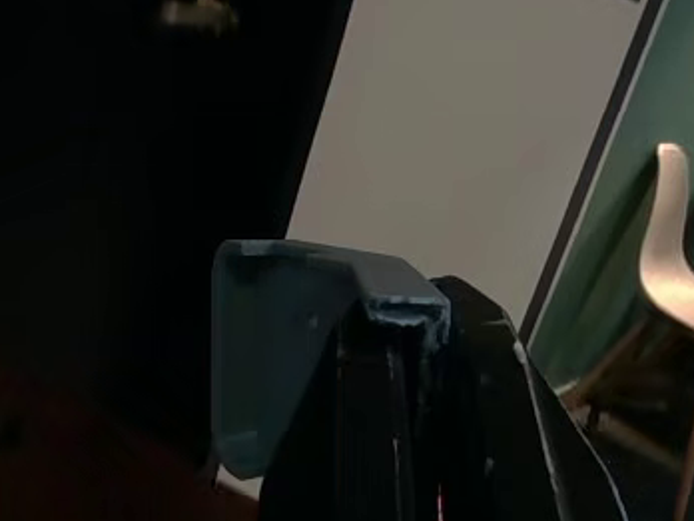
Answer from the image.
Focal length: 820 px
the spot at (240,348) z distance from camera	136 mm.
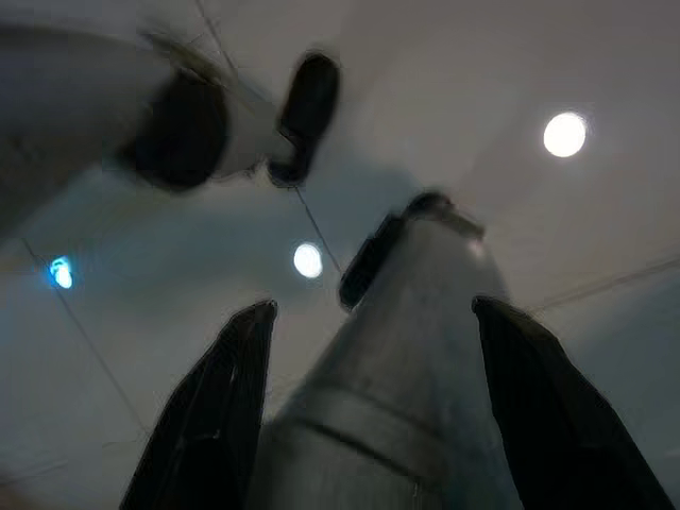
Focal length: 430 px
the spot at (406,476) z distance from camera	95 mm.
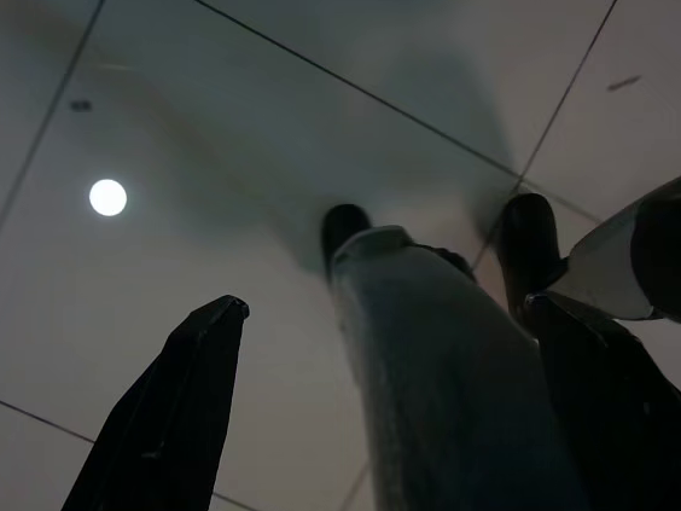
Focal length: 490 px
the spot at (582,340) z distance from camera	91 mm.
